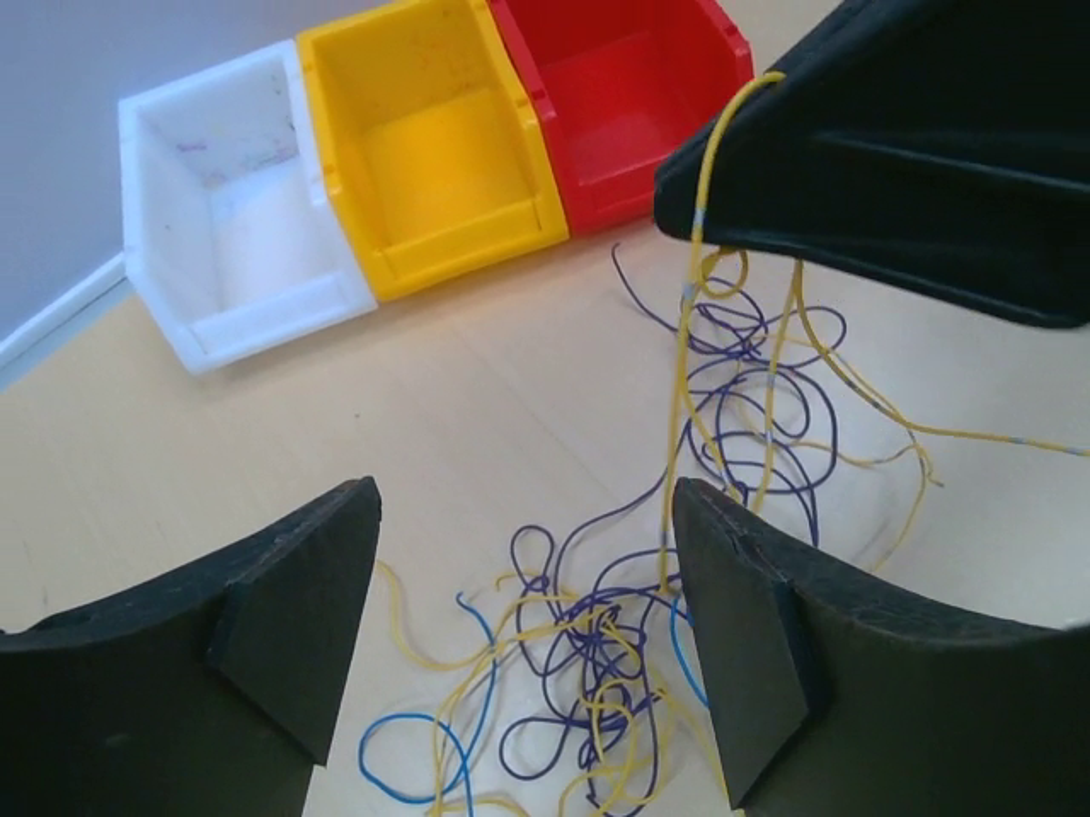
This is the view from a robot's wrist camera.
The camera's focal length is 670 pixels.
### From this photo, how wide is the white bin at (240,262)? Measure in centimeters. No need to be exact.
12

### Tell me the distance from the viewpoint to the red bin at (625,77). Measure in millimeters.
462

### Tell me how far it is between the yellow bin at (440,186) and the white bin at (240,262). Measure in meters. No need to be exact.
0.15

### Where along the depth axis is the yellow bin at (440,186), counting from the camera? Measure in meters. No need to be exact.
0.45

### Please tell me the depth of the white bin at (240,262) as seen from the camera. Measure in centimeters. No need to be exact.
46

